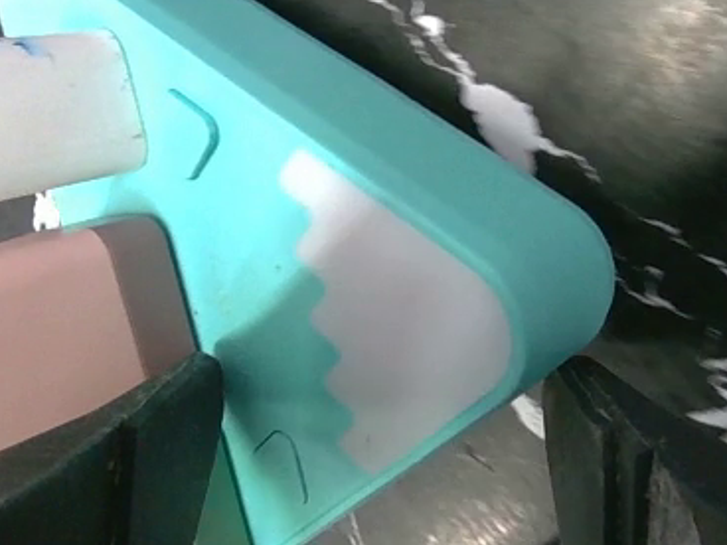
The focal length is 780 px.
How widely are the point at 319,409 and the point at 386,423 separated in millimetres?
15

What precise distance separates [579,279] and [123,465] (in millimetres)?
70

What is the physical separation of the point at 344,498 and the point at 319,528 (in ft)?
0.041

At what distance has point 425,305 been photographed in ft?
0.379

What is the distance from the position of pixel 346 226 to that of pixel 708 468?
0.063 metres

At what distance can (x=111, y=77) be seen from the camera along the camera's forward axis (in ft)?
0.472

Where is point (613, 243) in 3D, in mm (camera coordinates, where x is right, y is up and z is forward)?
(49, 6, 148)

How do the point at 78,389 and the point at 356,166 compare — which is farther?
the point at 78,389

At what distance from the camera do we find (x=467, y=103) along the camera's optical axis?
154 mm

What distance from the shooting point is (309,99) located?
0.424ft

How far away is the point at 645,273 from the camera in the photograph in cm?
14.6

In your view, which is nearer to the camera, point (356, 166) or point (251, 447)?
point (356, 166)

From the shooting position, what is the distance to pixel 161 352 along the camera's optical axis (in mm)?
152

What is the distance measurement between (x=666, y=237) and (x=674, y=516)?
78mm

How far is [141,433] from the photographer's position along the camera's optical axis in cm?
10.7

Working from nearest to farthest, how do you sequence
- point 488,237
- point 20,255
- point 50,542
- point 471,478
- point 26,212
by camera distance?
1. point 50,542
2. point 488,237
3. point 20,255
4. point 471,478
5. point 26,212

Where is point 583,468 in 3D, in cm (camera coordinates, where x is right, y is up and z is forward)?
(3.3, -2.9, 11.3)

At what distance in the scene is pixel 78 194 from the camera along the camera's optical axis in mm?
171

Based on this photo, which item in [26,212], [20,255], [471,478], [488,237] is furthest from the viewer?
[26,212]

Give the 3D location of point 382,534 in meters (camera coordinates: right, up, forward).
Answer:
(0.005, -0.068, 0.200)

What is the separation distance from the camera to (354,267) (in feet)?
0.404

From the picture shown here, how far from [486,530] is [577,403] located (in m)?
0.080
